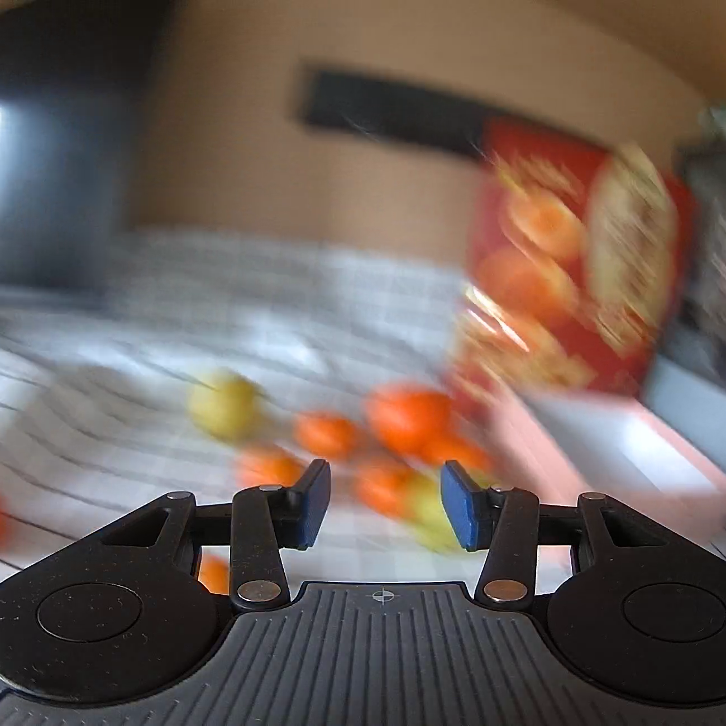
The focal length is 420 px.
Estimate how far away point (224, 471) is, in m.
0.30
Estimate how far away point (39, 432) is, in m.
0.25
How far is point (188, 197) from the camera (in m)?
0.43
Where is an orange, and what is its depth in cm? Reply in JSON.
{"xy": [406, 414], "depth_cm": 34.9}
